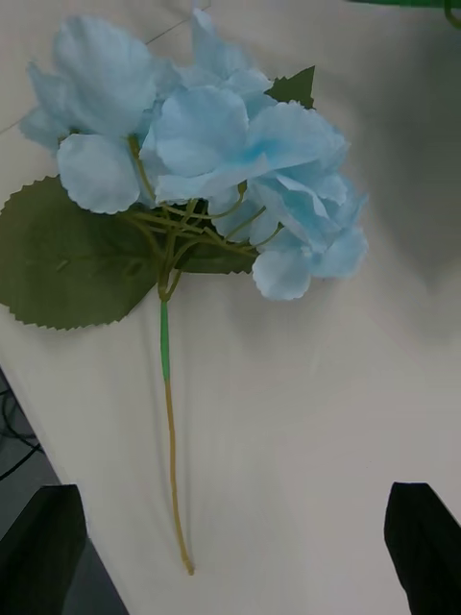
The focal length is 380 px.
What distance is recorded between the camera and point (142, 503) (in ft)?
0.83

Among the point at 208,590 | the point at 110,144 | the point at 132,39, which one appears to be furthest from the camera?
the point at 208,590

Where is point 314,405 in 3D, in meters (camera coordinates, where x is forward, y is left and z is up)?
(0.222, -0.052, -0.057)

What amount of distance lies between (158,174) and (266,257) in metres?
0.05

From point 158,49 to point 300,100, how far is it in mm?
84

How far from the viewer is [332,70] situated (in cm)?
18.7

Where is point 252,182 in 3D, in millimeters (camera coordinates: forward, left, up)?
(132, -9, 44)

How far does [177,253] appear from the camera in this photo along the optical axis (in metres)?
0.19

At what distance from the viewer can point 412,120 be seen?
18.6 cm

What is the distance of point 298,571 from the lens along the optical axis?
0.24 metres

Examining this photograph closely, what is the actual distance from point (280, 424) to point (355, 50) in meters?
0.20

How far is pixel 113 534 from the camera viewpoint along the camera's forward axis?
262mm

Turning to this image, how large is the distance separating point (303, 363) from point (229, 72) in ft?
0.49

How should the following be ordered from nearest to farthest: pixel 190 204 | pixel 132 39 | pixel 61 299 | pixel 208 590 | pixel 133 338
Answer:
pixel 132 39 < pixel 190 204 < pixel 61 299 < pixel 133 338 < pixel 208 590

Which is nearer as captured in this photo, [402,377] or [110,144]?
[110,144]

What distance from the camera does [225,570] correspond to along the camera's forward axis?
254mm

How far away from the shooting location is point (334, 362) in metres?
0.21

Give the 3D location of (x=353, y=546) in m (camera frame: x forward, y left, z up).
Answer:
(0.235, -0.081, -0.150)

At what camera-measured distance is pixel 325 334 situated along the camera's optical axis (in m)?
0.21

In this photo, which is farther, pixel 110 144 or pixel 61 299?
pixel 61 299

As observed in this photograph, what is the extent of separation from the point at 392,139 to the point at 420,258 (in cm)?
6.2

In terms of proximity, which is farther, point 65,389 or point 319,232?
point 65,389

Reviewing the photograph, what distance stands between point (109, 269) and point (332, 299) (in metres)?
0.13
